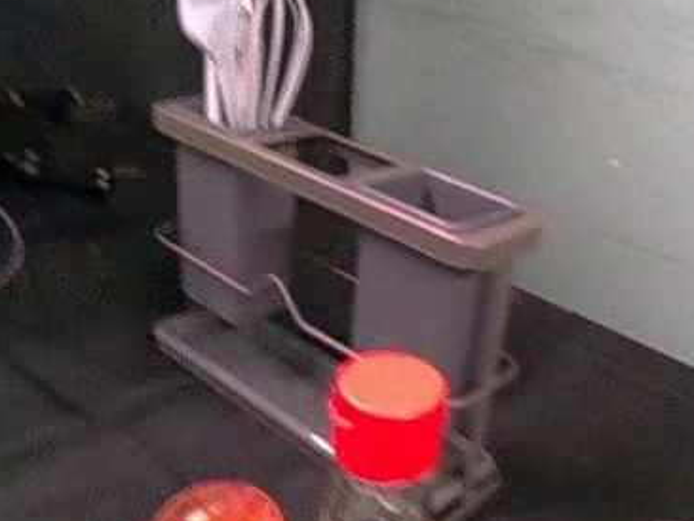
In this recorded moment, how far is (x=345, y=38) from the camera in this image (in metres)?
1.054

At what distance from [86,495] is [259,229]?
0.548 ft

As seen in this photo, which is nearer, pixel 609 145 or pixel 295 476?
pixel 295 476

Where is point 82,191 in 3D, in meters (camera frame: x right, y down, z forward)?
(-0.167, -0.044, 0.505)

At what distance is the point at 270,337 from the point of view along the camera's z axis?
1.689ft

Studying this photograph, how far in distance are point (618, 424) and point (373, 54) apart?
2.414 feet

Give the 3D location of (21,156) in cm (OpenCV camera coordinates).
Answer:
(-20.2, -6.5, 50.2)

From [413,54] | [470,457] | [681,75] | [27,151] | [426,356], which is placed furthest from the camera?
[413,54]

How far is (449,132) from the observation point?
1.005 meters

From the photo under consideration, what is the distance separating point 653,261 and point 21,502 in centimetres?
69.7

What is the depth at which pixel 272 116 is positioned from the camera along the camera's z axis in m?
0.434

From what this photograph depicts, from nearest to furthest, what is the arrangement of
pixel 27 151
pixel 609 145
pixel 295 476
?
pixel 295 476 → pixel 27 151 → pixel 609 145

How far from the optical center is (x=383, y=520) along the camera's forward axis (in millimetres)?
197

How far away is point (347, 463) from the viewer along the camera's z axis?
0.194 meters

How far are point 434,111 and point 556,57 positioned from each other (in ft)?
0.659

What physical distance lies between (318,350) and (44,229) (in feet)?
0.930

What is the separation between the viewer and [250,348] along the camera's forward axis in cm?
50.4

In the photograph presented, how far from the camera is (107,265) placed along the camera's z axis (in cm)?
60.4

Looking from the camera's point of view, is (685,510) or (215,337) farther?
(215,337)

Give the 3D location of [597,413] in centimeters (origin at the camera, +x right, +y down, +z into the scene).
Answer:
(16.6, 10.1, 47.6)

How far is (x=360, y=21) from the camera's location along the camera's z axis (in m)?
1.070

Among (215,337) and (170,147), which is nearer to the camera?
(215,337)

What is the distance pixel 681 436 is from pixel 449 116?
2.062ft
